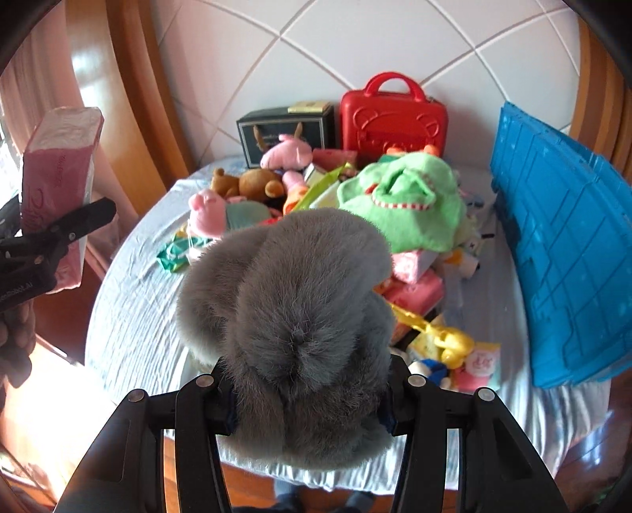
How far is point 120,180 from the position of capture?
769mm

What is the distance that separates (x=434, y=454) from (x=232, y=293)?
0.300 ft

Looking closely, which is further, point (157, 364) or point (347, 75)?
point (347, 75)

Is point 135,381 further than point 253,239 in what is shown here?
Yes

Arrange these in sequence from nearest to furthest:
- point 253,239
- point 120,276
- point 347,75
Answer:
point 253,239 → point 120,276 → point 347,75

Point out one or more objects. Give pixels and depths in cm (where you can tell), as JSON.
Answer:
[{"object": "blue crate", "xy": [562, 261]}, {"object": "red case", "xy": [391, 114], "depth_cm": 52.7}, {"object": "grey furry toy", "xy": [292, 300], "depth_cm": 8.1}, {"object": "white-clothed round table", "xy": [134, 316], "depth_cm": 41.2}]

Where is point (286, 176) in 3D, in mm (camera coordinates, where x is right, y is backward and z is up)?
(-63, -512, 175)

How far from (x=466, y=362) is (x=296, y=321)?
0.326 meters

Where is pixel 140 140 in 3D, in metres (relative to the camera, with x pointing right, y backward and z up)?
(-0.637, -0.648, 0.439)

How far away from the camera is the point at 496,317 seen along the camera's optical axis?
1.169ft

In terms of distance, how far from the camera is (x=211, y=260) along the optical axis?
103 millimetres

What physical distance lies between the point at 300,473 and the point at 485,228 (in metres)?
0.638

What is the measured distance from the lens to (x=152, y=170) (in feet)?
2.486

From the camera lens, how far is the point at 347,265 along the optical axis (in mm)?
86

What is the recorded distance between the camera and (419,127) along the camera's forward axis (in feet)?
1.744

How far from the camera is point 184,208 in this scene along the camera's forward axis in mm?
641

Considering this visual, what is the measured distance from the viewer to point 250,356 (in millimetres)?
79

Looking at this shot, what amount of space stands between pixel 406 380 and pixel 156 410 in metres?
0.094
